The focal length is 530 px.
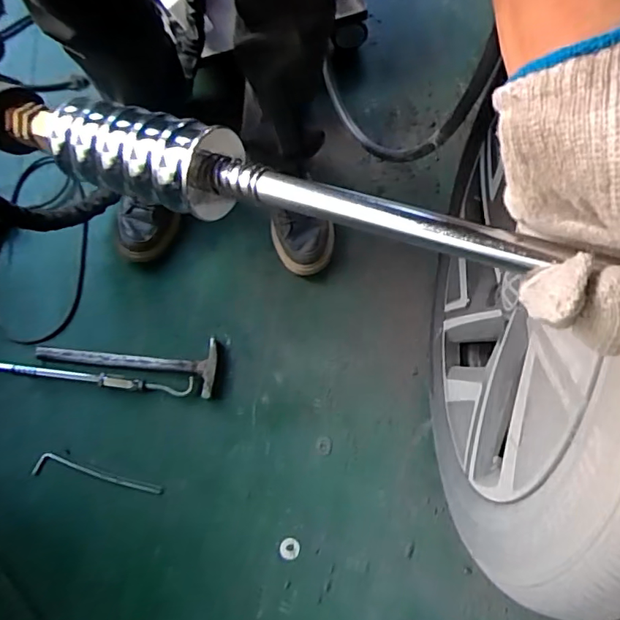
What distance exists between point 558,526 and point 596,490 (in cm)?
6.0

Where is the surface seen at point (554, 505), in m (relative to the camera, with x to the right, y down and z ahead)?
(0.185, 0.148, 0.401)

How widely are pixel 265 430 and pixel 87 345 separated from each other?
0.328m

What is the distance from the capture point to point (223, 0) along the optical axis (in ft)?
3.228

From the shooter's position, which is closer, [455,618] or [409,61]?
[455,618]

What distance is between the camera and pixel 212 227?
3.082 ft

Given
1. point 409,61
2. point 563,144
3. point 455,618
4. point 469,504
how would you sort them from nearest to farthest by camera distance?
point 563,144, point 469,504, point 455,618, point 409,61

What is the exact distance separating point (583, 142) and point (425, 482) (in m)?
0.764

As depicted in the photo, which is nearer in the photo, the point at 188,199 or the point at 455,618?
the point at 188,199

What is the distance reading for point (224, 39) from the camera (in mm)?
960

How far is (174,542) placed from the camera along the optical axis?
0.798m

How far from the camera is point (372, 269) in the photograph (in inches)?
36.50

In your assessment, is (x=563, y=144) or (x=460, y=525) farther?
(x=460, y=525)

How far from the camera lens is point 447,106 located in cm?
104.4

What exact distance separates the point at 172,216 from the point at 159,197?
2.289ft

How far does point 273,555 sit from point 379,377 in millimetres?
320

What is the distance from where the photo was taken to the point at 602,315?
0.175 meters

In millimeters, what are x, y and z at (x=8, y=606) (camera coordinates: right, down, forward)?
(-409, 402, 720)

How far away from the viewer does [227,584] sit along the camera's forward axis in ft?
2.555

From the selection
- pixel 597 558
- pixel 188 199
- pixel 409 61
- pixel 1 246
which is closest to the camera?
pixel 188 199

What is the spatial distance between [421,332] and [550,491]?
19.74 inches

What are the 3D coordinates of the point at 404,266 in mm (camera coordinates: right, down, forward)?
(165, -76, 924)

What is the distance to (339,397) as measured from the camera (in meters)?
0.873
